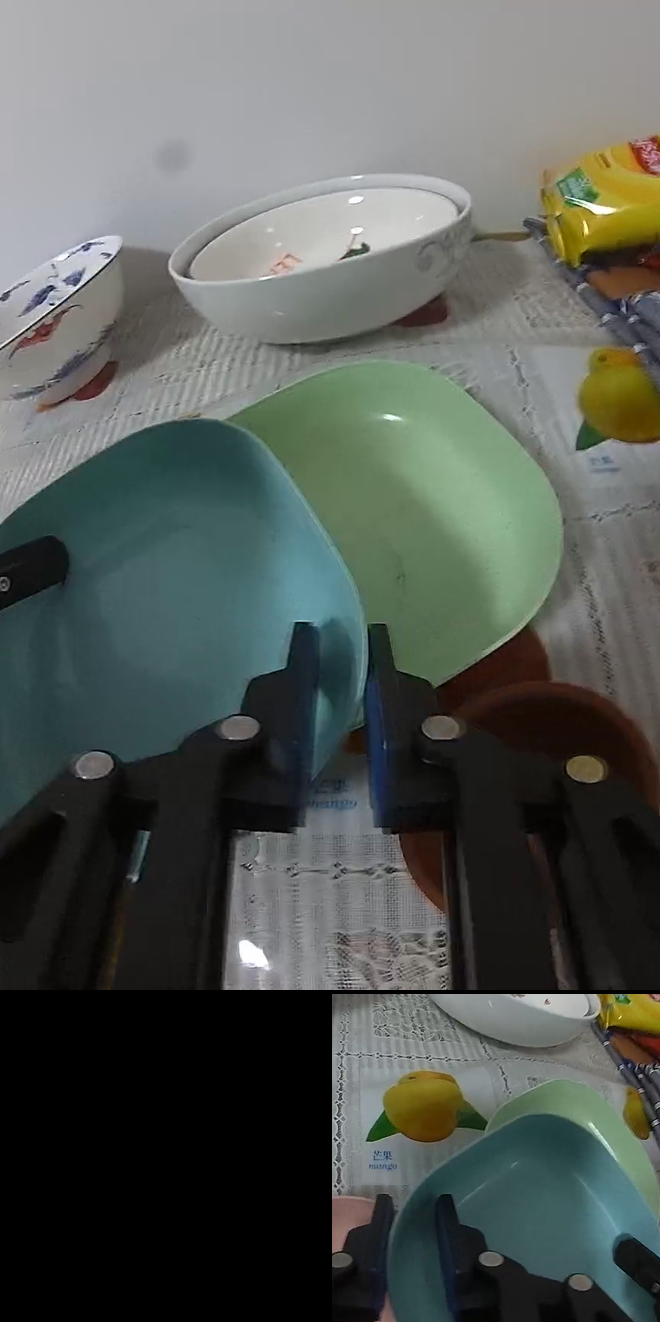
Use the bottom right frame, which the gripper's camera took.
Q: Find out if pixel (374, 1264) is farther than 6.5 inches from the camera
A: no
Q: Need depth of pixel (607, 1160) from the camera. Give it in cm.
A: 16.7 centimeters
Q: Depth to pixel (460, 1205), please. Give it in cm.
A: 14.0 centimeters
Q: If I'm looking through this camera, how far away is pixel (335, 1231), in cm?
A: 12.1 centimeters
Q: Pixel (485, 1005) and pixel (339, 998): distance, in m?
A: 0.137 meters
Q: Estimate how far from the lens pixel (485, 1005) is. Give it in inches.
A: 7.8 inches
